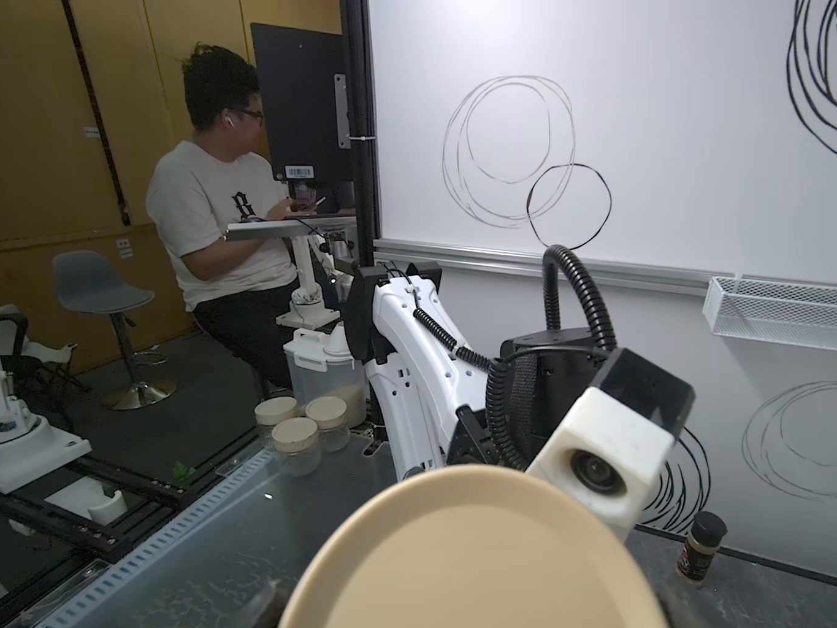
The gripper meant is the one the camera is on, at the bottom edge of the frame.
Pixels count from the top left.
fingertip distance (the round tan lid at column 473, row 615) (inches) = 0.8
